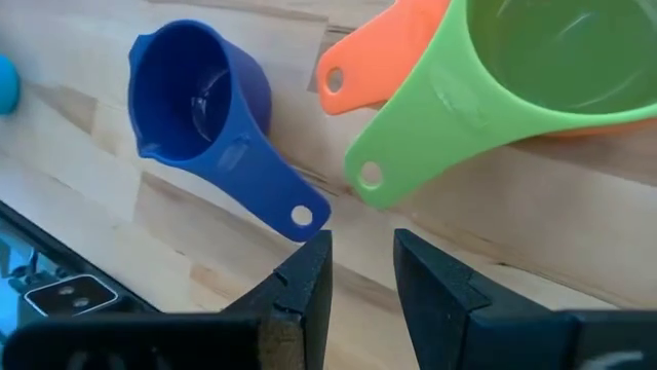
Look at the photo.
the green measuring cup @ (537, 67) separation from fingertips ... 0.11 m
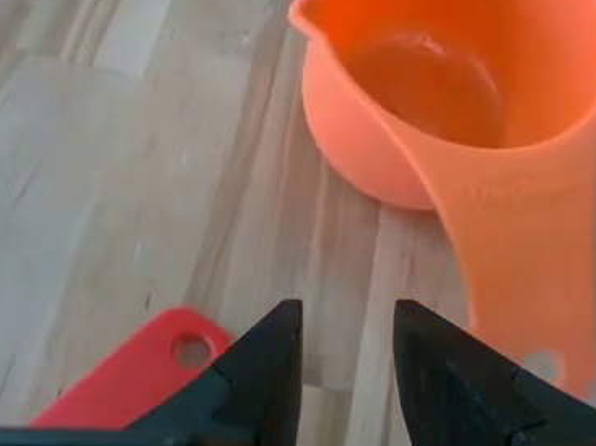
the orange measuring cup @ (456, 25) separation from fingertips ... 0.13 m
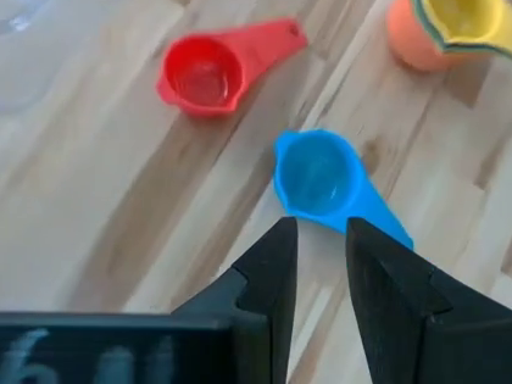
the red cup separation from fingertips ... 0.23 m
